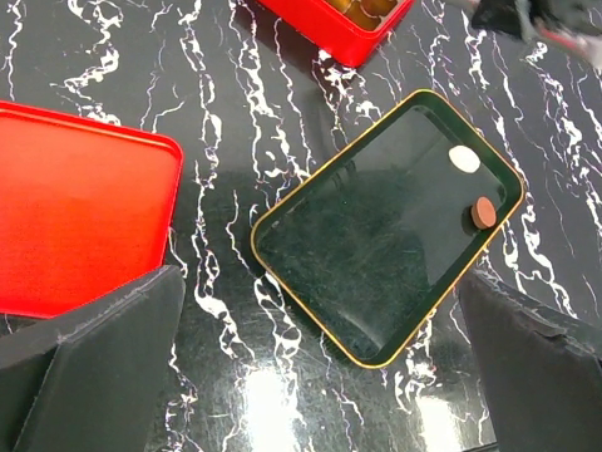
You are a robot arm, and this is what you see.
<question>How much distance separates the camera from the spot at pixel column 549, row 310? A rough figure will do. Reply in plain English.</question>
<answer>Estimated at 4 inches.</answer>
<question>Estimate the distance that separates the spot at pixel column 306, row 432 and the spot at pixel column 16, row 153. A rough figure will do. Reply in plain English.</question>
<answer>Just about 14 inches.</answer>
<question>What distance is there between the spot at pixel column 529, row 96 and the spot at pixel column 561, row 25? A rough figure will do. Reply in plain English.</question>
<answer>roughly 14 inches</answer>
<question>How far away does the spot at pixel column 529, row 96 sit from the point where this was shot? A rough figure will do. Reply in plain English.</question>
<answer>About 26 inches from the camera.</answer>
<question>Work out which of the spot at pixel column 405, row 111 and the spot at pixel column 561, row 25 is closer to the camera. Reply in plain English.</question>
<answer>It's the spot at pixel column 561, row 25.</answer>
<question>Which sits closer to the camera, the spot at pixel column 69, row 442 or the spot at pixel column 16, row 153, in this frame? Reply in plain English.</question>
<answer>Pretty sure it's the spot at pixel column 69, row 442.</answer>
